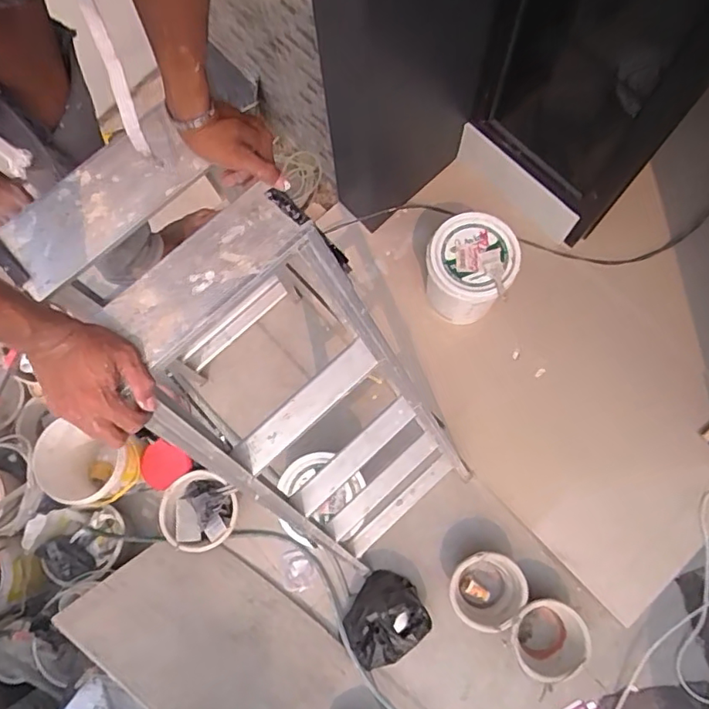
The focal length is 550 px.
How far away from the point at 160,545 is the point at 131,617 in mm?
277

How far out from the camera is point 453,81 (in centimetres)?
163.8

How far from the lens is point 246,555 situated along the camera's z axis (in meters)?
2.078

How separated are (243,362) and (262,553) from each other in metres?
0.728

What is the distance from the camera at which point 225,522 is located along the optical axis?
6.410ft

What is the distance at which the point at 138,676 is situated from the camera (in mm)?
1560

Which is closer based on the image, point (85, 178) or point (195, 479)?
point (85, 178)

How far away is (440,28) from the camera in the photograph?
58.68 inches

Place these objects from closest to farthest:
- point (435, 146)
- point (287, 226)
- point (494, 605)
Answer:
1. point (287, 226)
2. point (435, 146)
3. point (494, 605)

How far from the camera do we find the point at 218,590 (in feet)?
6.354

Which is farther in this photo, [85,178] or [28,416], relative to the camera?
[28,416]

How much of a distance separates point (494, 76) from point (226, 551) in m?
1.835

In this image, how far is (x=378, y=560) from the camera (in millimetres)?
2132

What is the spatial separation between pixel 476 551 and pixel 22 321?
1.905 meters

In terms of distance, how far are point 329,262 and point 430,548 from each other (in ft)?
5.632

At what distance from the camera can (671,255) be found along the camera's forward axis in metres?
2.038

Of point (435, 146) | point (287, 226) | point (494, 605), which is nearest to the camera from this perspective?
point (287, 226)

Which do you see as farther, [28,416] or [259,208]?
[28,416]

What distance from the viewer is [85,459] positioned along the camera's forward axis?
2.037 meters

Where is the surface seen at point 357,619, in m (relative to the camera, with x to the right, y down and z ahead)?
(0.009, 0.929, 1.937)

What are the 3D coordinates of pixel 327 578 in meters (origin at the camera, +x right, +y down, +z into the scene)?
(-0.099, 0.834, 2.064)

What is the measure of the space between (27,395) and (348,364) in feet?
5.393

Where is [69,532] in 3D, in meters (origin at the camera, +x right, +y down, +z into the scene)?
(-0.985, 0.615, 1.910)
